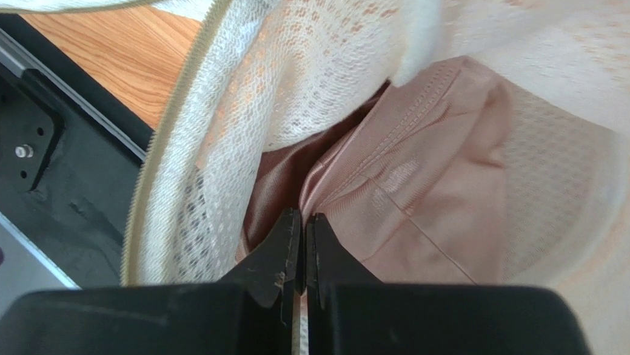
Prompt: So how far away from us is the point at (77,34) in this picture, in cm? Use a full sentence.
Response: The camera sees the point at (77,34) at a depth of 26.2 centimetres.

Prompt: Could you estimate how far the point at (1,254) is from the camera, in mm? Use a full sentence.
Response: From the viewpoint of this photo, the point at (1,254) is 323 millimetres away.

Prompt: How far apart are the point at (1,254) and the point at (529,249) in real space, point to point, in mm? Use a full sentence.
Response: The segment joining the point at (1,254) and the point at (529,249) has a length of 396 millimetres.

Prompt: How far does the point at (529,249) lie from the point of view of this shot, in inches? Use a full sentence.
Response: The point at (529,249) sits 8.0 inches from the camera.

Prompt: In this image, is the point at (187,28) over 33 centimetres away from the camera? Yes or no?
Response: No.

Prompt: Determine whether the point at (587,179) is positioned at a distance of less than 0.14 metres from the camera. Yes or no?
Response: No.

